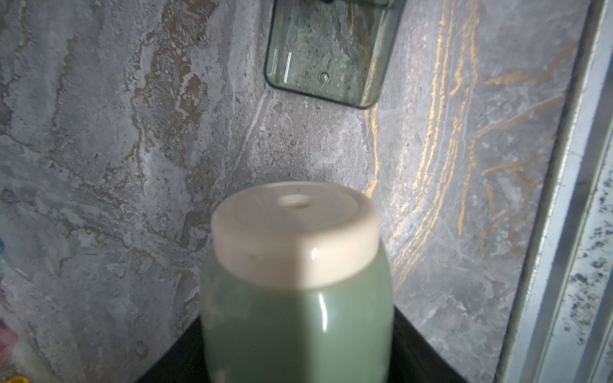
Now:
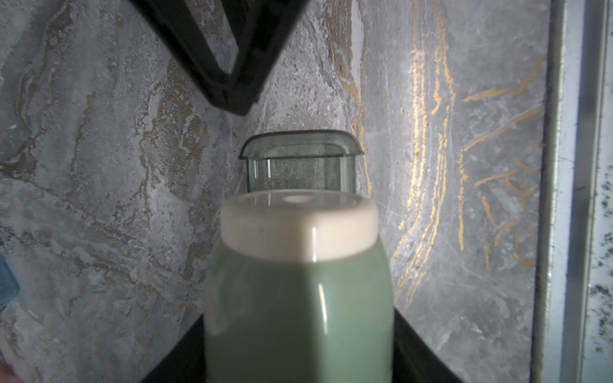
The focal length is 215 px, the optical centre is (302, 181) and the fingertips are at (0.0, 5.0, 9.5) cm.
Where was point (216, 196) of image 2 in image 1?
[216, 165]
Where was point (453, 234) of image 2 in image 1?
[453, 219]
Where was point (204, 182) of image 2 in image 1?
[203, 149]
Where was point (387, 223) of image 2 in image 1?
[390, 205]
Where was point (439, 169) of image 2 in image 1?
[449, 154]
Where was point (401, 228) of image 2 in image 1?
[404, 210]
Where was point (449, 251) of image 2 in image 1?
[447, 235]
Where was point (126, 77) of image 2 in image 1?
[113, 22]
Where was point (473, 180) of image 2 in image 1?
[481, 167]
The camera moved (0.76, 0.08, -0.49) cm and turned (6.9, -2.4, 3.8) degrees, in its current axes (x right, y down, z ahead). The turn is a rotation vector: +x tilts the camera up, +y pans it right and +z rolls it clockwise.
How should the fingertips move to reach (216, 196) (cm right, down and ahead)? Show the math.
In image 1: (216, 165)
Lens distortion: small
Without the rotation = (216, 165) rotated by (-6.9, 2.4, -3.8) degrees = (226, 196)
Disparity in x = 226 - 216 = 10 px
Pixels from centre = 226 - 302 = -76 px
Depth = (focal length · move right - pixels from centre · move ahead) / disparity = (215 · 0.76 - (-76) · (-0.49)) / 10 = (163.4 - 37.24) / 10 = 126.16 / 10 = 12.6 cm
Right of the camera = (x - centre x) · depth / focal length = (216 - 302) · 12.6 / 215 = -5.0 cm
Down from the camera = (y - centre y) · depth / focal length = (196 - 181) · 12.6 / 215 = 0.9 cm
From the fingertips = (right, down, depth) - fingertips = (-5.0, 0.9, 12.6) - (0.0, 5.0, 9.5) = (-5.0, -4.1, 3.1) cm
Between the fingers? no
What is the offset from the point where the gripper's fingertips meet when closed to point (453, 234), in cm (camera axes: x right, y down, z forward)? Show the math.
In image 1: (453, 219)
Lens distortion: small
Without the rotation = (453, 219) rotated by (-6.9, 2.4, -3.8) degrees = (474, 237)
Disparity in x = 474 - 453 = 21 px
Pixels from centre = 474 - 302 = 172 px
Depth = (focal length · move right - pixels from centre · move ahead) / disparity = (215 · 0.76 - 172 · (-0.49)) / 21 = (163.4 - (-84.28)) / 21 = 247.68 / 21 = 11.8 cm
Right of the camera ≈ 8.4 cm
Down from the camera ≈ 2.8 cm
From the fingertips = (right, down, depth) - fingertips = (8.4, 2.8, 11.8) - (0.0, 5.0, 9.5) = (8.4, -2.2, 2.3) cm
Between the fingers? no
